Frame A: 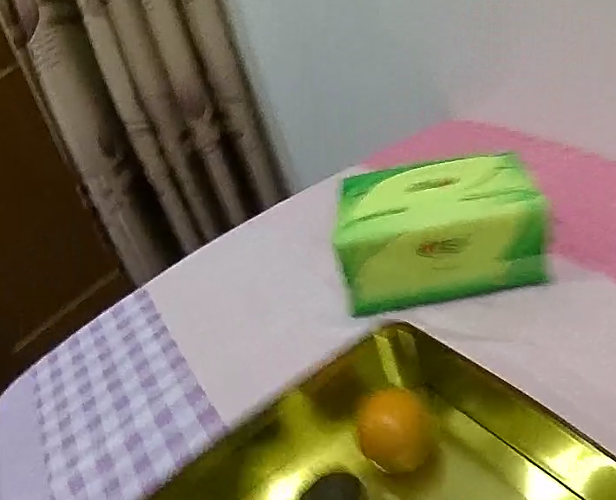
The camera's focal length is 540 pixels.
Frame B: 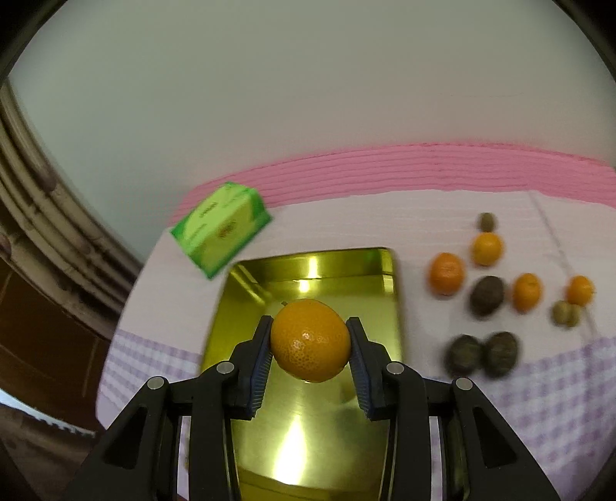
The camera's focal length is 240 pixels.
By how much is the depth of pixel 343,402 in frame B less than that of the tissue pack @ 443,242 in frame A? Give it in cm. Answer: 11.8 cm.
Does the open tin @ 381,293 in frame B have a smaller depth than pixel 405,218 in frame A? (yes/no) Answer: Yes.
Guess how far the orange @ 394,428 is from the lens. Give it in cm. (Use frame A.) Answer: About 22.9 cm.
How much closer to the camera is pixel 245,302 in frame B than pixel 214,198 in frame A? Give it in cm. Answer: 94.0 cm.
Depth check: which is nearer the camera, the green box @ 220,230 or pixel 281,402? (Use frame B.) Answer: Pixel 281,402.
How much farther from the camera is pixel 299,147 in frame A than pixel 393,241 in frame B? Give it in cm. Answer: 84.2 cm.
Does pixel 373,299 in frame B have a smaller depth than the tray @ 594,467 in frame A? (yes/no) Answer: No.
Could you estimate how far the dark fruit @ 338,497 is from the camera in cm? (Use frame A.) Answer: About 21.0 cm.
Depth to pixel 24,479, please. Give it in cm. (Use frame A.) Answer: About 34.3 cm.
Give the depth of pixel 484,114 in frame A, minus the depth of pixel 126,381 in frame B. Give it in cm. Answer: 26.6 cm.
